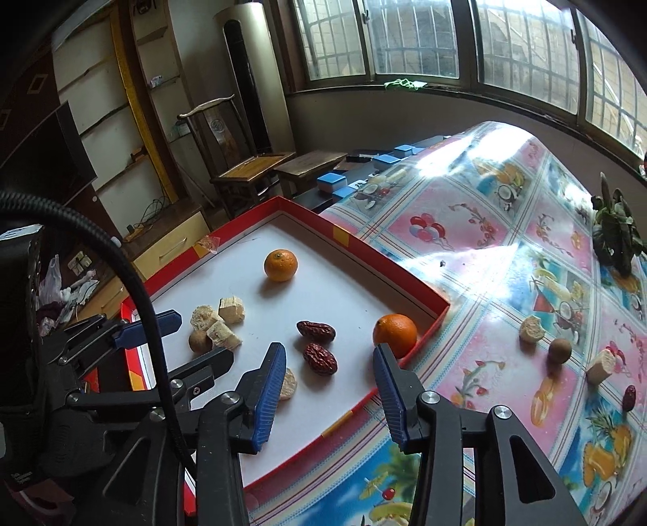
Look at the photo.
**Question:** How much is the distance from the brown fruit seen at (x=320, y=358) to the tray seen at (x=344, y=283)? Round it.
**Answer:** ~9 centimeters.

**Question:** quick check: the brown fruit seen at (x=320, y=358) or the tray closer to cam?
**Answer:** The brown fruit.

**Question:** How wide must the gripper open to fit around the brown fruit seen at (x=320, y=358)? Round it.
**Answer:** ~2 centimeters.

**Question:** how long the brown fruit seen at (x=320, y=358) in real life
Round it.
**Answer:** ~3 centimeters.

